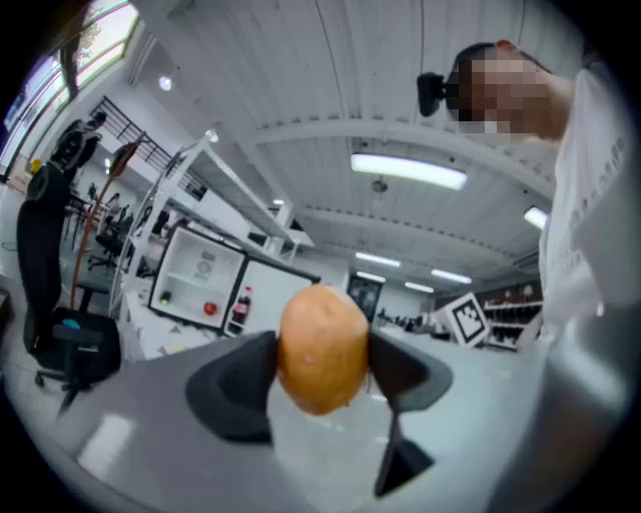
(1) hey which is further back, the orange at x=322, y=348 or the spot at pixel x=278, y=241
Answer in a sentence.
Solution: That would be the spot at pixel x=278, y=241.
(2) Say the depth of the spot at pixel x=437, y=134. Give it in metres. Answer in a sentence.
Solution: The camera is 0.91 meters from the spot at pixel x=437, y=134.
(3) how far away is the spot at pixel x=227, y=322 from the camera in this shot
Give it in metres. Tell me briefly.
Solution: Depth: 0.62 meters.
(4) Pick the farther one: the spot at pixel x=206, y=249 or the spot at pixel x=282, y=228. Answer in a sentence.
Solution: The spot at pixel x=282, y=228 is further.
(5) The spot at pixel x=289, y=178 and the spot at pixel x=359, y=248: which one is nearer to the camera? Answer in a sentence.
Solution: The spot at pixel x=289, y=178 is closest.
(6) how far between the spot at pixel x=206, y=249 and the orange at x=322, y=348
Give it in metres. Tell me briefly.
Solution: Just about 1.02 meters.
